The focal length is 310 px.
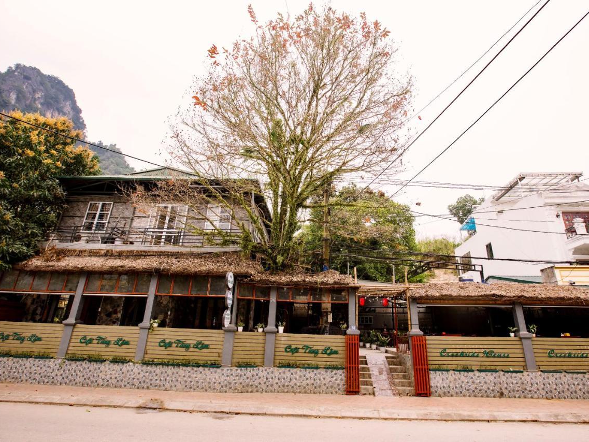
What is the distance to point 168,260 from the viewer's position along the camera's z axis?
1292 centimetres

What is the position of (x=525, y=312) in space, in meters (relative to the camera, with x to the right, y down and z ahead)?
(11.87, 4.70, 15.28)

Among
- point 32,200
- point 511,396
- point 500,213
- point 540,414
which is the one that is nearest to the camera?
point 540,414

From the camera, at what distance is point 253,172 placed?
13.3 meters

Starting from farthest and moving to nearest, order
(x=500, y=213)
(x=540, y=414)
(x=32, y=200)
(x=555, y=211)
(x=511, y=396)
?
(x=500, y=213)
(x=555, y=211)
(x=32, y=200)
(x=511, y=396)
(x=540, y=414)

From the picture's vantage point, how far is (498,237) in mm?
23847

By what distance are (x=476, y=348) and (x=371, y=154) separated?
27.6ft

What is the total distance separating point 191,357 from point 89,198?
1082 cm

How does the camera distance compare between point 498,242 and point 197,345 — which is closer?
point 197,345

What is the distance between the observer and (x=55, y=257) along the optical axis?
13.6 m

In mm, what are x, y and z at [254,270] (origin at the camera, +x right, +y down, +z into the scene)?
(-1593, 1962, 12373)

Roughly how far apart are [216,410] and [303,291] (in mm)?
4931

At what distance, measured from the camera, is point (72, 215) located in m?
16.6

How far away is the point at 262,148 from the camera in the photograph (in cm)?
1251

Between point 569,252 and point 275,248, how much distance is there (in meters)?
18.9

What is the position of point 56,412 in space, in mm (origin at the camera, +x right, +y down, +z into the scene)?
(-6231, 5024, 8357)

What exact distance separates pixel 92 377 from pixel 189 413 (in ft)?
17.4

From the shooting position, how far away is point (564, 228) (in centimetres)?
1921

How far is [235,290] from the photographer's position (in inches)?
478

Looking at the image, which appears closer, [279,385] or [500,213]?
[279,385]

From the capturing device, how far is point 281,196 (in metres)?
13.1

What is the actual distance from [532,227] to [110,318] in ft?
86.6

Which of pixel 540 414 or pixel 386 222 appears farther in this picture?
pixel 386 222
